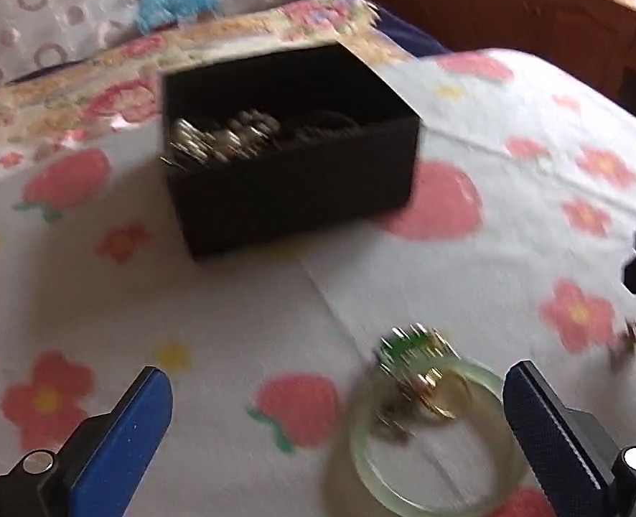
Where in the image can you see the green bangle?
(430, 449)

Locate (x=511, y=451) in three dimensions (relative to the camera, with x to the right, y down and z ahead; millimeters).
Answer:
(75, 76, 150)

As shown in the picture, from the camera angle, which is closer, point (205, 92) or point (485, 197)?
point (485, 197)

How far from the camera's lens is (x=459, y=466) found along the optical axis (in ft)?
0.488

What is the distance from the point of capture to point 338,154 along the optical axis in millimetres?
204

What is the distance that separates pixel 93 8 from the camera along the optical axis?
154.2 cm

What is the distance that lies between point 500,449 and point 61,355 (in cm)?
20.2

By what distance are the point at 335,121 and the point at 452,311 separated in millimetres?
160

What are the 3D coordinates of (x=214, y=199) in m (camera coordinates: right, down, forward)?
(-0.048, -0.027, 0.200)

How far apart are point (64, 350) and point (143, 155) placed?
161mm

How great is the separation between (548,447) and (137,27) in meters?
2.133

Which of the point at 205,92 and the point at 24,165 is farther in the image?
the point at 24,165

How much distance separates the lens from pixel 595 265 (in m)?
0.212

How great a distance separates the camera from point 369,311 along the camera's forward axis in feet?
0.657

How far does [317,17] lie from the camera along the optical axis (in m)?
1.238

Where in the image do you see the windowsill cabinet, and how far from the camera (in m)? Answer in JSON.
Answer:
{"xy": [531, 6], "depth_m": 1.199}

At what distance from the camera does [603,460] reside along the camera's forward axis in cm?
6.4

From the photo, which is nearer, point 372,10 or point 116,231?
point 116,231

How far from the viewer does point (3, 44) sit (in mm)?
1413
